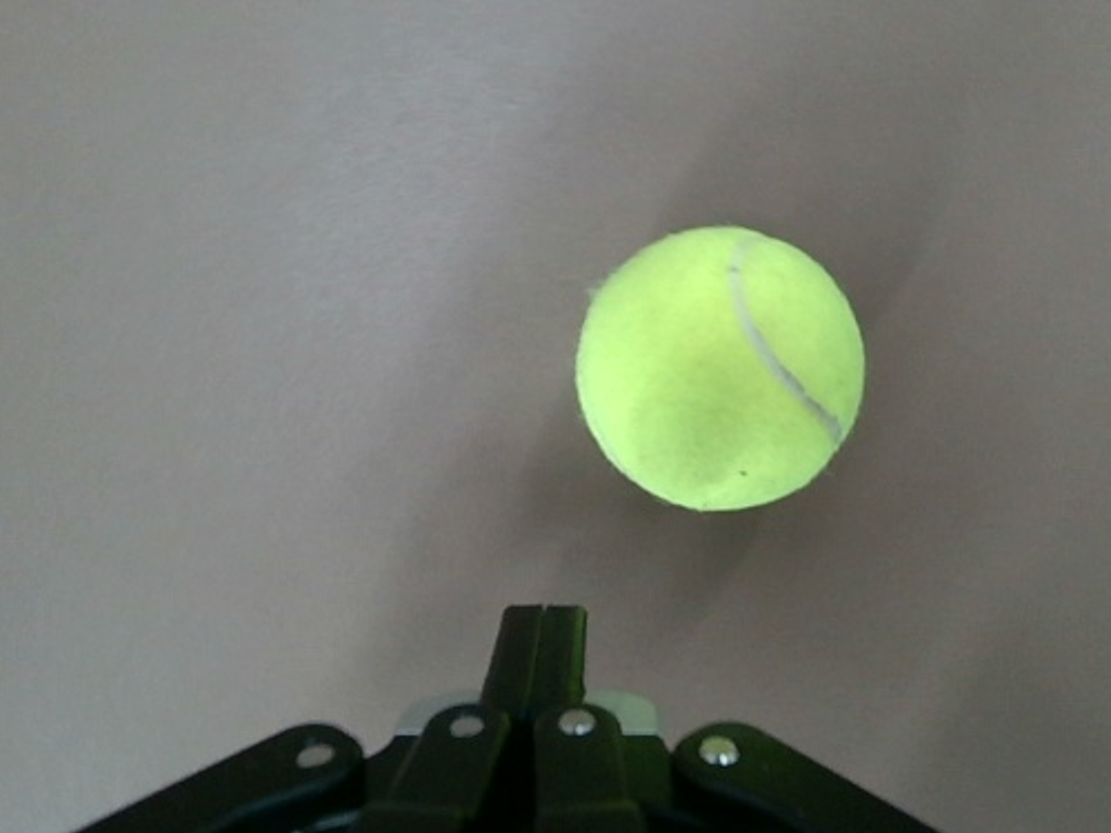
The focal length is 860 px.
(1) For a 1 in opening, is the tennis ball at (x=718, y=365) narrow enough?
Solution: no
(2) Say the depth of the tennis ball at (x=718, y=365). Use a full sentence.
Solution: The distance from the camera to the tennis ball at (x=718, y=365) is 17.2 cm.
